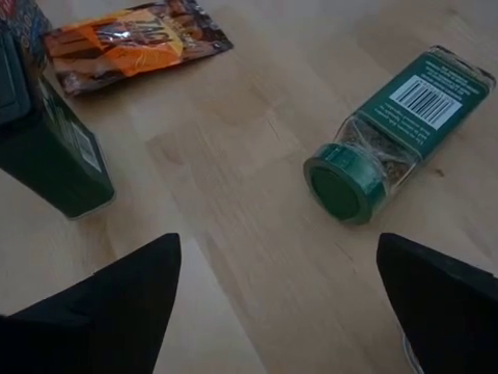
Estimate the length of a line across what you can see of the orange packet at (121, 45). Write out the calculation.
Real size ≈ 12.2 cm
Opposite edges: (53, 66), (209, 20)
Size in pixels = sqrt((209 - 53)^2 + (66 - 20)^2) = 163 px
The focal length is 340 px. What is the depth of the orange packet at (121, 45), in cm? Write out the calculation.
Depth = focal length * real size / size in pixels = 340 * 12.2 / 163 = 25.4 cm
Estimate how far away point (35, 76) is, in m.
0.154
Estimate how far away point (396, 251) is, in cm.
9.3
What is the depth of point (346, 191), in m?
0.167
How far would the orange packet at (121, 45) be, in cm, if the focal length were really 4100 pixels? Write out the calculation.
Depth = focal length * real size / size in pixels = 4100 * 12.2 / 163 = 306.9 cm
